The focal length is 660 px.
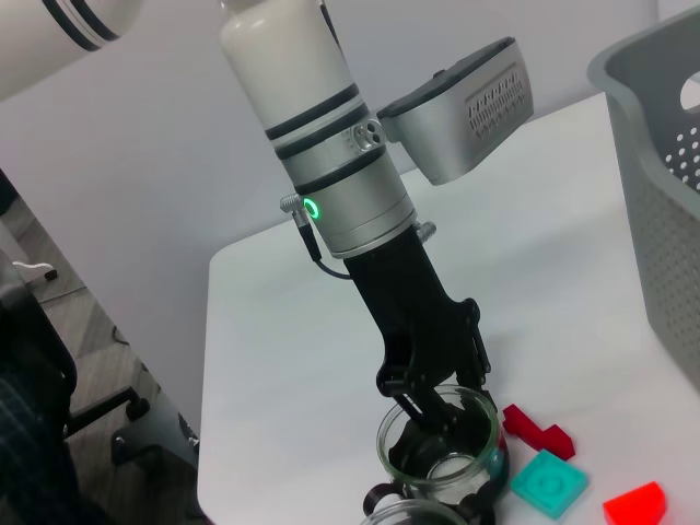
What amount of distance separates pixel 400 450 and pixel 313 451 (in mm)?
92

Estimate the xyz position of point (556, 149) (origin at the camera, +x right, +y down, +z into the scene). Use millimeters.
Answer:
(216, -127, 724)

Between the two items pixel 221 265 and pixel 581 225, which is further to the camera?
pixel 221 265

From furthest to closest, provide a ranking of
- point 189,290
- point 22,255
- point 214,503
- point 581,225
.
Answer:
point 22,255 → point 189,290 → point 581,225 → point 214,503

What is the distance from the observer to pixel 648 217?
1.255 ft

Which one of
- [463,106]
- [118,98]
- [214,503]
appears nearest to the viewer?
[463,106]

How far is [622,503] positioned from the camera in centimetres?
35.4

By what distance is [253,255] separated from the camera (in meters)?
0.77

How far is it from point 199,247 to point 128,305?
0.12 m

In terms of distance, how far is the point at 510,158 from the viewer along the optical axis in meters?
0.74

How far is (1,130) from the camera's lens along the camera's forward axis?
70.4cm

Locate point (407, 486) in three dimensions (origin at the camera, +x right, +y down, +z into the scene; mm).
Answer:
(30, 130, 394)

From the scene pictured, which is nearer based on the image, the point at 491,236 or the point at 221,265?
the point at 491,236

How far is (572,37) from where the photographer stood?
0.76 metres

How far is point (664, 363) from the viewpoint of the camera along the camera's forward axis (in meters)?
0.44

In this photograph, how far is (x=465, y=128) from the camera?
1.184 feet

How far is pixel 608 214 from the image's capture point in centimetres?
59.3

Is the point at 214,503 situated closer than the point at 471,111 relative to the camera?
No

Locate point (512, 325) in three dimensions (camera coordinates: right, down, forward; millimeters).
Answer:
(122, 46, 520)

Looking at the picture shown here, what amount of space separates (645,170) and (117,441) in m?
1.63

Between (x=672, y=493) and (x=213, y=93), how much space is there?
0.57 meters

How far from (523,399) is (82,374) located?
1883 millimetres

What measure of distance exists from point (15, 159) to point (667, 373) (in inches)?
26.19
